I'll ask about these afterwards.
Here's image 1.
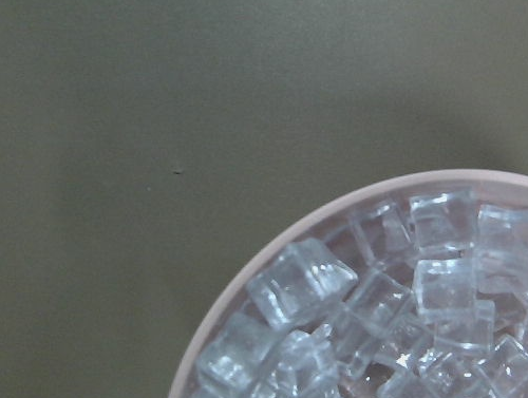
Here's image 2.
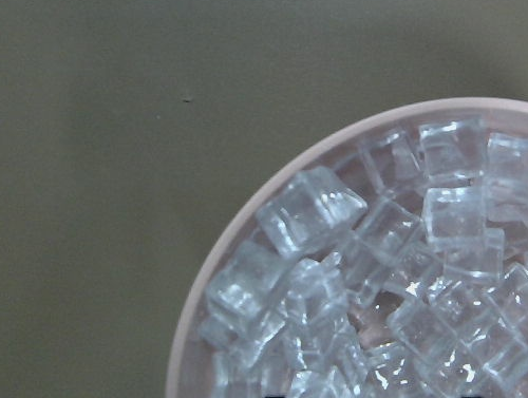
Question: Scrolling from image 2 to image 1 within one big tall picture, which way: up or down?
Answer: Up

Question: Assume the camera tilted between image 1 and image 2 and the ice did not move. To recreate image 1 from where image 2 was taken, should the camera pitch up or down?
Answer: Up

